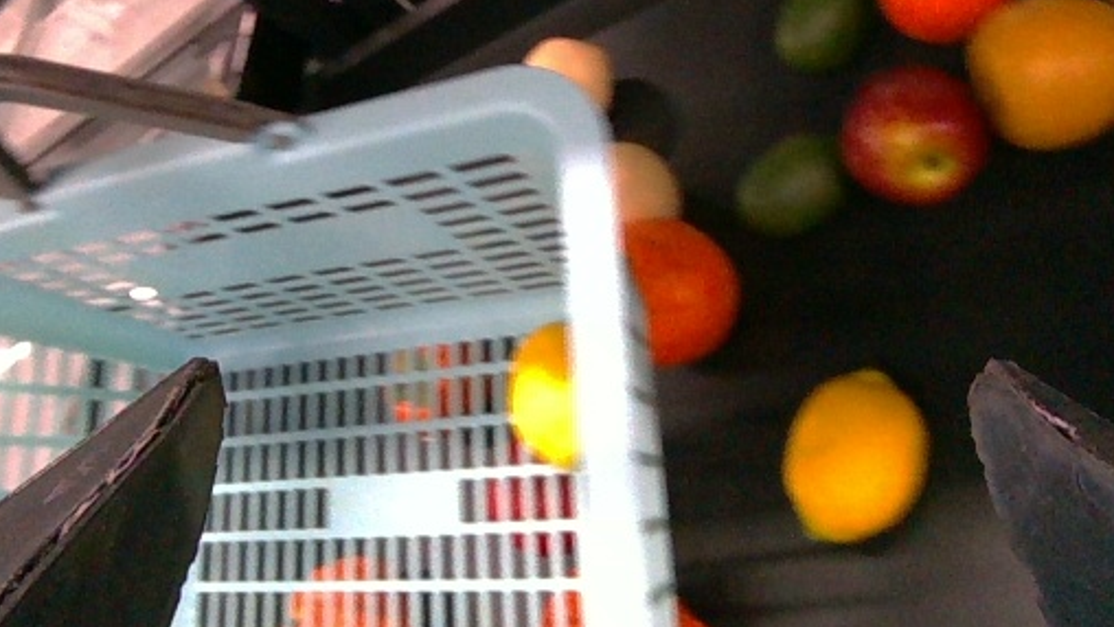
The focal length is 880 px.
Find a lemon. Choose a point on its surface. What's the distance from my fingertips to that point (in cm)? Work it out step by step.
Where the fingertips would meet: at (588, 395), depth: about 10.0 cm
Lemon: at (547, 393), depth: about 44.6 cm
Forward = object depth - fingertip depth = 44.6 - 10.0 = 34.6 cm
Right of the fingertips: about 0.6 cm
Down from the fingertips: about 7.7 cm
Straight-line distance = sqrt(forward^2 + right^2 + down^2) = sqrt(34.6^2 + 0.6^2 + 7.7^2) = 35.5 cm
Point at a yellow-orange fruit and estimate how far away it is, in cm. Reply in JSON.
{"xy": [858, 452], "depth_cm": 45.0}
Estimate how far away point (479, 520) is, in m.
0.48
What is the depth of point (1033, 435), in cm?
8.9
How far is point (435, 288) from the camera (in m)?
0.48
